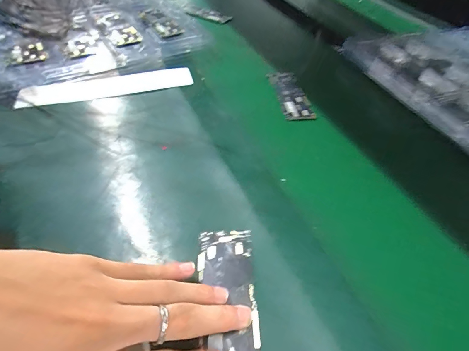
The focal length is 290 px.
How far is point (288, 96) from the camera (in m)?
0.45
